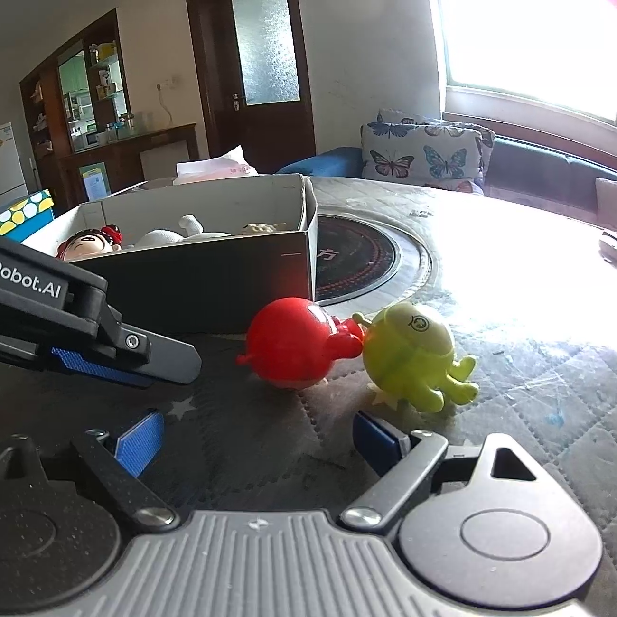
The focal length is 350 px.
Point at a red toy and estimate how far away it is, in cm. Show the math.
Pixel: (294, 343)
Edges: (250, 324), (333, 361)
Size in pixels = sqrt((333 - 250)^2 + (361 - 324)^2) = 91 px
Actual size: about 4.6 cm
Distance from the camera = focal length * actual size / size in pixels = 350 * 4.6 / 91 = 17.7 cm
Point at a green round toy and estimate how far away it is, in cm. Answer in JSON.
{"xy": [409, 359], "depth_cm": 15.1}
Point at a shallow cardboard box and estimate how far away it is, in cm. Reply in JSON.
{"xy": [211, 285], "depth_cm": 21.9}
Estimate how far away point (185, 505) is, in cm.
14.2
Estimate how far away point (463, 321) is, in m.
0.223
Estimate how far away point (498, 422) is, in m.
0.151
